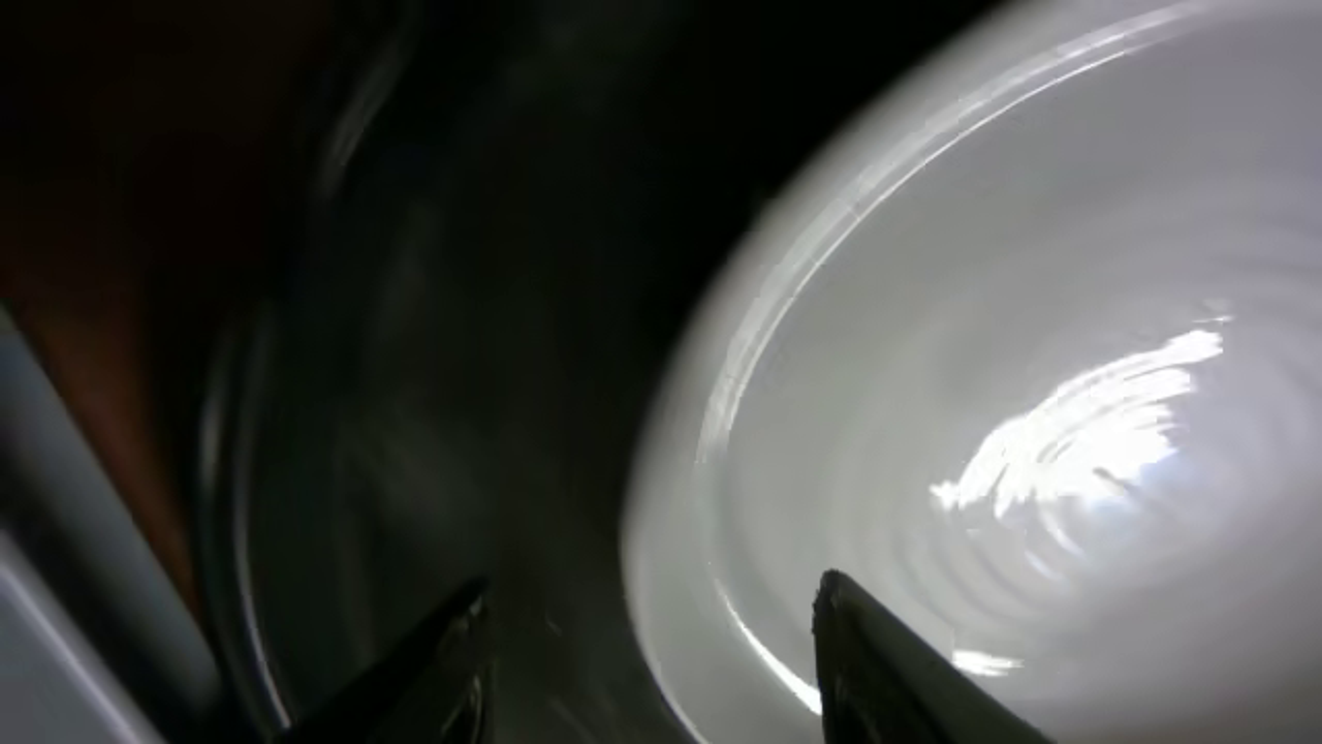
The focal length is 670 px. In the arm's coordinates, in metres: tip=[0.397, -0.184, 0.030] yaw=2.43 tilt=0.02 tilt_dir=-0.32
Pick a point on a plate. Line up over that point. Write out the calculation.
Plate: at (992, 373)
Going straight down, the gripper lands at: (661, 474)
Error right in the picture ≈ 0.058 m
Error up in the picture ≈ 0.022 m
Picture right, in the arm's axes = (cos(yaw), sin(yaw)) = (cos(2.43), sin(2.43)) = (-0.757, 0.653)
Picture up, in the arm's axes = (-sin(yaw), cos(yaw)) = (-0.653, -0.757)
Move = error right × picture right + error up × picture up = 0.058 × (-0.757, 0.653) + 0.022 × (-0.653, -0.757) = (-0.058, 0.021) m
Goal = tip + move = (0.397, -0.184) + (-0.058, 0.021) = (0.339, -0.163) m
Length of the move = √((-0.058)² + 0.021²) = 0.062 m
Lined up before the move (within 0.02 m)? 0.062 ≥ 0.02, so no
